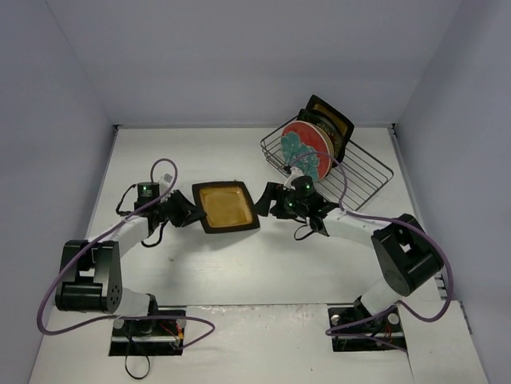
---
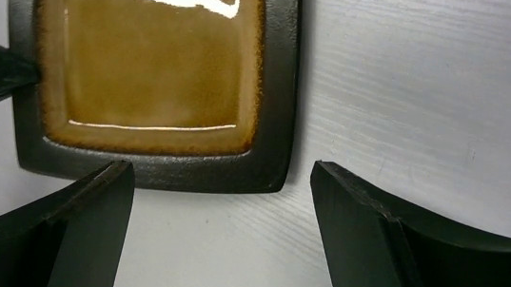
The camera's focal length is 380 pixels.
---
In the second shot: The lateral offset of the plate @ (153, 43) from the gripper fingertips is 5 cm left.
